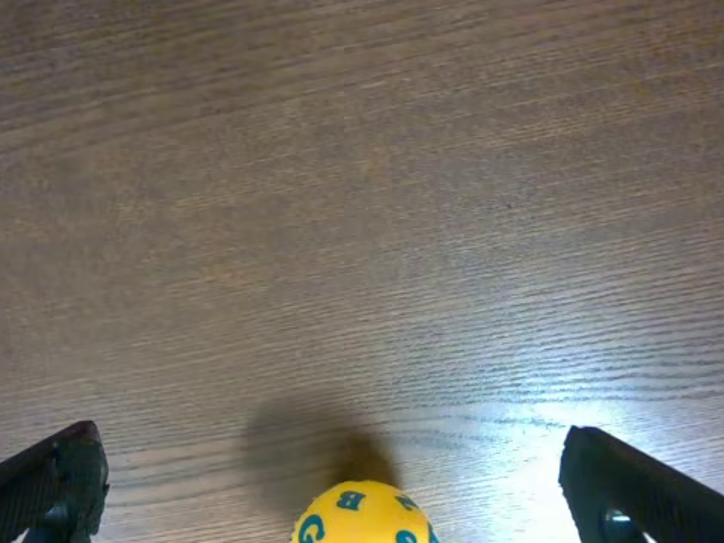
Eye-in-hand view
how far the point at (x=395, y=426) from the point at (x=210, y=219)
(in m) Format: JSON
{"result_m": 0.128}

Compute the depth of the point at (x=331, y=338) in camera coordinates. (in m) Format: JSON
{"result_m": 0.223}

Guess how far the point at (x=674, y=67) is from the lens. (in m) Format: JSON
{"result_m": 0.209}

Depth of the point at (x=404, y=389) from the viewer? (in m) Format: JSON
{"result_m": 0.230}

